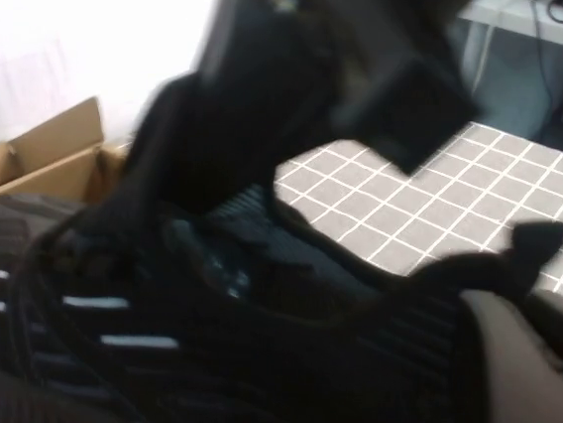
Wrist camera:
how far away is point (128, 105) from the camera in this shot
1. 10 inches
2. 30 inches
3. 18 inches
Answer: 2. 30 inches
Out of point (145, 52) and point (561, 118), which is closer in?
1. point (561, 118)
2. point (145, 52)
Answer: 2. point (145, 52)
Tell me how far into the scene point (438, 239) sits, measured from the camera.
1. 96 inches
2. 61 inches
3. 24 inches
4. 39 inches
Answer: 3. 24 inches
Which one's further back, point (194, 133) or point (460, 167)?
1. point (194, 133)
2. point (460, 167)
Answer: 2. point (460, 167)
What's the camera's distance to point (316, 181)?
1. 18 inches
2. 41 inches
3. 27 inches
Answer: 3. 27 inches
